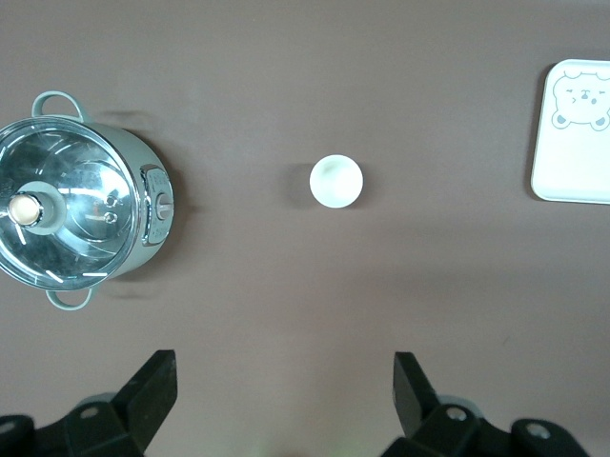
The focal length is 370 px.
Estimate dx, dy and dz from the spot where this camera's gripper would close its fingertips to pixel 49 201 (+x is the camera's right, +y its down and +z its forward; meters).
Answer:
(-0.320, -0.102, 0.303)

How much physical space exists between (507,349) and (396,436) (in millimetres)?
258

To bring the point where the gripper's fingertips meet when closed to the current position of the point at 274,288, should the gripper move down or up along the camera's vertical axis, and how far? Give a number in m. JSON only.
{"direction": "down", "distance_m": 0.037}

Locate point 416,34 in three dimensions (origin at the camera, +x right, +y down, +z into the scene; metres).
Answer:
(0.173, -0.315, 0.583)

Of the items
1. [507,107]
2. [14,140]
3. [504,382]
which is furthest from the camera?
[504,382]

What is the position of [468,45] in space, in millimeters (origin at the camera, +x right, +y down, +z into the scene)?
(255, -299, 583)

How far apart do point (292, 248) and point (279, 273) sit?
0.051 m

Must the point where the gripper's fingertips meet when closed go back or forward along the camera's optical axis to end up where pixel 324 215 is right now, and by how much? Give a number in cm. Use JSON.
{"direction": "forward", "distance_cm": 46.6}

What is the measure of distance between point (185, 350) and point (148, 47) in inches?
20.75

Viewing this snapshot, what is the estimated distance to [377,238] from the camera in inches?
24.90

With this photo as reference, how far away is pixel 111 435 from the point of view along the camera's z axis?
0.092 m

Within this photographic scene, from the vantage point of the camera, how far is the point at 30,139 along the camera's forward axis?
500mm

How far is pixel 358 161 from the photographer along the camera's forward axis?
615 millimetres

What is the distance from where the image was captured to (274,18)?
0.587 metres

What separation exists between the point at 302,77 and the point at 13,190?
0.459 metres

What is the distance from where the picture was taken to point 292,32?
58.9 cm

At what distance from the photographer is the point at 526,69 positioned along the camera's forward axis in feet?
1.922

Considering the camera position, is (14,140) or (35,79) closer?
(14,140)

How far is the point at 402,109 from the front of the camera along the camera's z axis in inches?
23.65

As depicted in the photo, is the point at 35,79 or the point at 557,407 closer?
the point at 35,79

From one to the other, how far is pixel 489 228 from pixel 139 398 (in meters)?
0.625

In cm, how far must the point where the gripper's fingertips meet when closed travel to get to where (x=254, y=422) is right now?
61.0

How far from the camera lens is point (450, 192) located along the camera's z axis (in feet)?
2.026

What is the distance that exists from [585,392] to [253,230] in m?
0.664

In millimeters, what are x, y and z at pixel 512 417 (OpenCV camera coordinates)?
(375, 340, 673)

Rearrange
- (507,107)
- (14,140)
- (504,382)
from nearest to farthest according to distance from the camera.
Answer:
(14,140)
(507,107)
(504,382)

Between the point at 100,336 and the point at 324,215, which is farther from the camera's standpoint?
the point at 100,336
